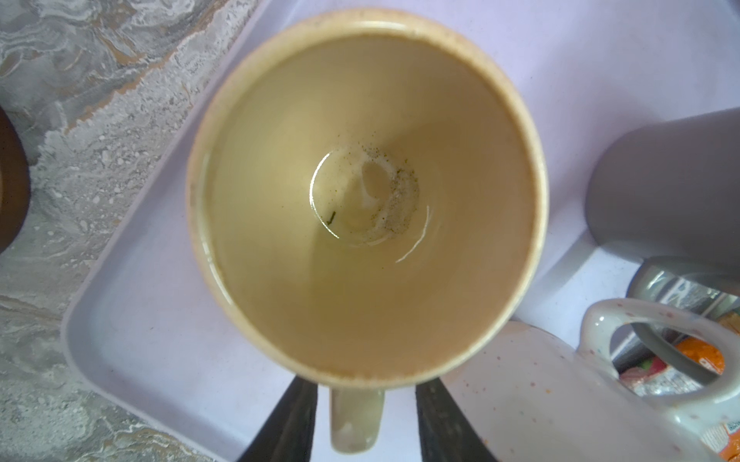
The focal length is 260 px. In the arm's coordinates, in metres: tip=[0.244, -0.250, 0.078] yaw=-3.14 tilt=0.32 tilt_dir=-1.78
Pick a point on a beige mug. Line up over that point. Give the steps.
Beige mug: at (364, 200)
Spot straight below the gripper: (367, 373)
Offset right in the image ≈ 0.001 m
Offset up in the image ≈ 0.056 m
Image right, in the arm's axes = (cos(yaw), sin(yaw)) = (cos(-3.14), sin(-3.14)) = (-1.000, -0.002)
Image up, in the arm's axes = (-sin(yaw), cos(yaw)) = (0.002, -1.000)
Move = offset right × image right + offset up × image up = 0.001 × (-1.000, -0.002) + 0.056 × (0.002, -1.000) = (-0.001, -0.056) m
New position = tip + move = (0.244, -0.250) + (-0.001, -0.056) = (0.243, -0.306) m
Length of the move = √((-0.001)² + (-0.056)²) = 0.056 m
Already lined up (within 0.02 m)? 0.056 ≥ 0.02, so no
